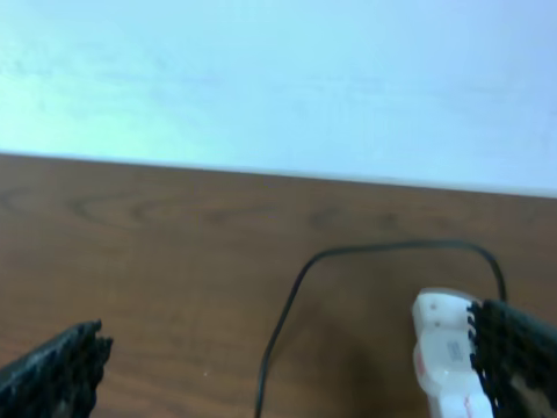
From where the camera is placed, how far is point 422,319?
0.358m

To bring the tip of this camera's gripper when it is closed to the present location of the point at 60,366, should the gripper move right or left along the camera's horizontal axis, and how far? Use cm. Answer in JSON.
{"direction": "left", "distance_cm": 4.6}

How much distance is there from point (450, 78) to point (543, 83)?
0.345 ft

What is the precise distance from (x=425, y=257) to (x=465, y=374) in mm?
384

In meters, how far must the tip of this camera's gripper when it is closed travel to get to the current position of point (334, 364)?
0.287

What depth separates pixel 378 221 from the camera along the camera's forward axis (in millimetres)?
493

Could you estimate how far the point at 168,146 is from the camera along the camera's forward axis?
561 millimetres

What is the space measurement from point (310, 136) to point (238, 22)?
171mm

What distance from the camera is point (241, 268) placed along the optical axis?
43.5 cm

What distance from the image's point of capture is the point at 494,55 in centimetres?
42.5

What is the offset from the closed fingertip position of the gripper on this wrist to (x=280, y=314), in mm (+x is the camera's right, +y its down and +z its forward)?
(3, 75, 297)

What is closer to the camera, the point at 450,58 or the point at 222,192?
the point at 450,58

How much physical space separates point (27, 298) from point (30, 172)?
246 mm

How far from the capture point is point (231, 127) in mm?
526

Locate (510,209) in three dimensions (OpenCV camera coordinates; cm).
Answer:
(31.5, 0.1, 51.3)

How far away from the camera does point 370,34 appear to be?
42.7cm

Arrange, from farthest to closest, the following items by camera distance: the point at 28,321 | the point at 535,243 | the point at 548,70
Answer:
the point at 535,243, the point at 548,70, the point at 28,321

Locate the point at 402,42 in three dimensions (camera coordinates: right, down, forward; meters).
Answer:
(0.141, -0.190, 0.428)

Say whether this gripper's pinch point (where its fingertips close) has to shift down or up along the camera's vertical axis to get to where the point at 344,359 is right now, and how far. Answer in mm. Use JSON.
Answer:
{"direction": "down", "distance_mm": 108}

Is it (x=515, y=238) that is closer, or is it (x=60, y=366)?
(x=60, y=366)

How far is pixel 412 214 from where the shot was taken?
50.3 centimetres

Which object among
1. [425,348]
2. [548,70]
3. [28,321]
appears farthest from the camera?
[548,70]

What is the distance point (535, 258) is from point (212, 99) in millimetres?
448

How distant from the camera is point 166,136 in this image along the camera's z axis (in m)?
0.549

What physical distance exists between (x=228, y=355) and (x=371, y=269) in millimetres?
187

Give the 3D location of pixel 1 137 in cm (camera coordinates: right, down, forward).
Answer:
(-44.0, -11.3, 58.7)
